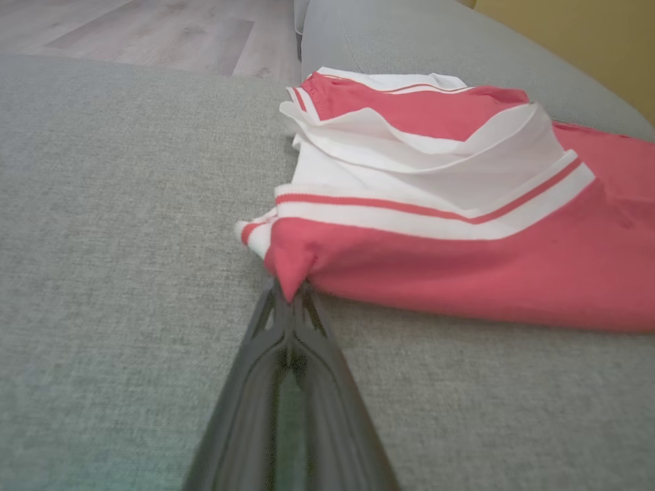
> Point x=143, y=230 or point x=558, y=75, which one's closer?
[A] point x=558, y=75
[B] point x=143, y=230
B
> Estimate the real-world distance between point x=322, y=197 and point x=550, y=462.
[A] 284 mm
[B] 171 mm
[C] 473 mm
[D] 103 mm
D
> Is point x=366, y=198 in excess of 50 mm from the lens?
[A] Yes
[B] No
A
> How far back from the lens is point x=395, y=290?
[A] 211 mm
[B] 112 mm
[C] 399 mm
B
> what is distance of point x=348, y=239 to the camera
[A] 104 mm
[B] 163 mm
A
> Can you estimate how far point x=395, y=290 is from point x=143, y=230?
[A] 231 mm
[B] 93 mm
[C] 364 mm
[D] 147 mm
B
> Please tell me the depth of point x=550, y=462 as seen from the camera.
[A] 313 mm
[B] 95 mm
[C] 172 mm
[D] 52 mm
B
